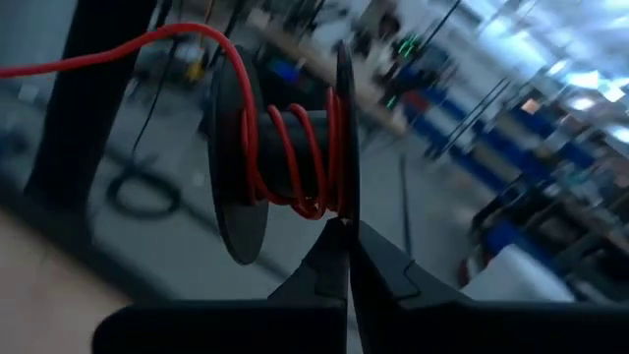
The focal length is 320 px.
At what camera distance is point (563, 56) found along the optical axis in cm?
432.7

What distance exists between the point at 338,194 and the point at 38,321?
0.878ft

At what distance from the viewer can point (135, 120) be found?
1.755m

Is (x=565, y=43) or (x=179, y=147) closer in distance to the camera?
(x=179, y=147)

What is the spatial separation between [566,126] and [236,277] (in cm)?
531.1

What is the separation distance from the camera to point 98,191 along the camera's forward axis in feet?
4.194

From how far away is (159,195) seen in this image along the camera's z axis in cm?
145.4

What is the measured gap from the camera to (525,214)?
3179mm

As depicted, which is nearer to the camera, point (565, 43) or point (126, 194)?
point (126, 194)

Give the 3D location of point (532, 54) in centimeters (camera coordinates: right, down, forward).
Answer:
(295.5, -170.2, 434.4)

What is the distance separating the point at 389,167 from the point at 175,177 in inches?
108.50

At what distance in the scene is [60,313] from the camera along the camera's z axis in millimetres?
245

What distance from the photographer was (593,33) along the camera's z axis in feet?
13.700

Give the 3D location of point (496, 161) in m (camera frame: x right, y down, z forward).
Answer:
(2.766, -0.256, 4.889)

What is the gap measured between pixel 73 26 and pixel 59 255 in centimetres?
67.5

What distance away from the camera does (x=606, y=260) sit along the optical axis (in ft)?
8.530

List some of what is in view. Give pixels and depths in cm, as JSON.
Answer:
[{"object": "dark spool", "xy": [275, 162], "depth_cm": 10.9}]

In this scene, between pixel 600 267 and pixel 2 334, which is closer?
pixel 2 334
